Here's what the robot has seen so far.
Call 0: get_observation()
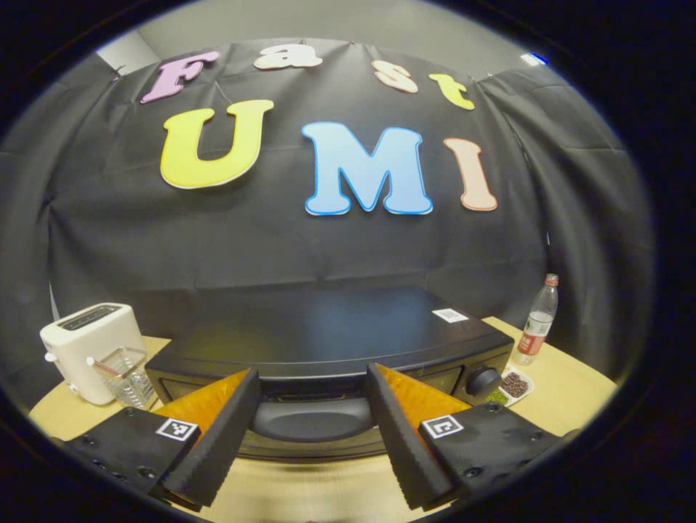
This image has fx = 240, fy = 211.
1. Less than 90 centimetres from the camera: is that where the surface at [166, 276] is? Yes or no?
Yes.
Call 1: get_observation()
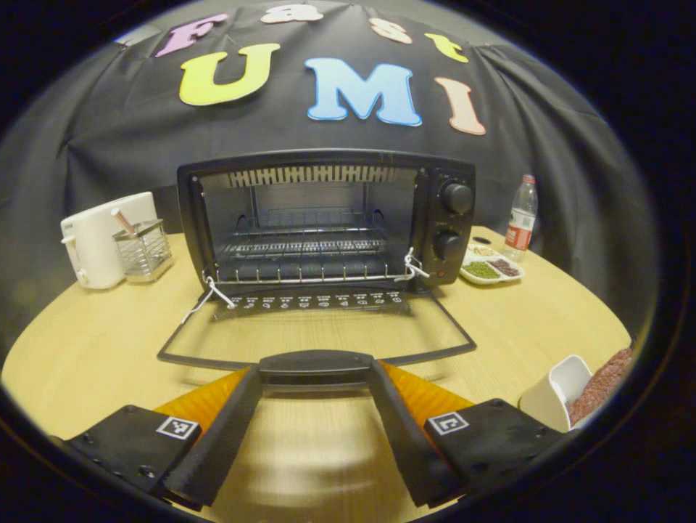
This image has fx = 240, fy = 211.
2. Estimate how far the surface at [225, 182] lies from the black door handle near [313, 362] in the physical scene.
About 22.7 centimetres.
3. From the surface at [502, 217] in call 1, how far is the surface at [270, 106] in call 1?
About 92.1 centimetres.
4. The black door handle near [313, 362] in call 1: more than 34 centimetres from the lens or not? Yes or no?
No.
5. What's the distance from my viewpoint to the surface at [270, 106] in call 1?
About 50.1 centimetres.
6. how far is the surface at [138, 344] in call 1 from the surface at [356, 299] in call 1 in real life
About 30.1 centimetres.
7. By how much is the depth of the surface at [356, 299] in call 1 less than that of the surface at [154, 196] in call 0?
12.3 centimetres.
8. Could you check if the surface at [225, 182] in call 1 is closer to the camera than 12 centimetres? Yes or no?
No.
